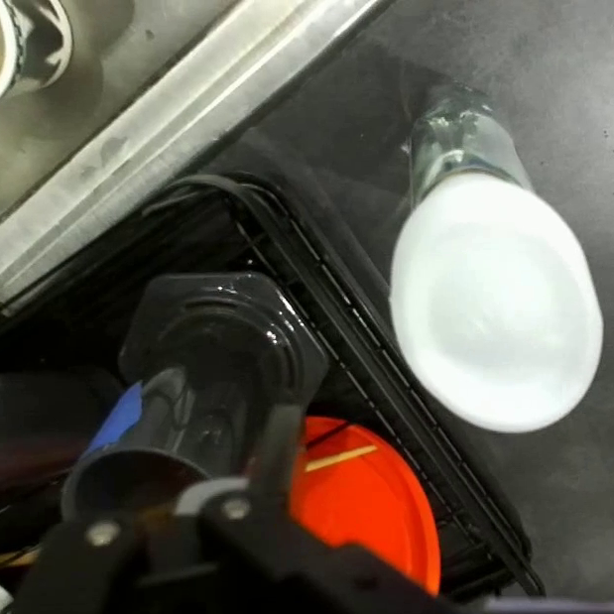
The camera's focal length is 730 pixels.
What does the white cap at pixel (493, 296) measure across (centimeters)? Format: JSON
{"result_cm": 4.9}

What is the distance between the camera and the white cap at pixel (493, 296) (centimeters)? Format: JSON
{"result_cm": 17.6}

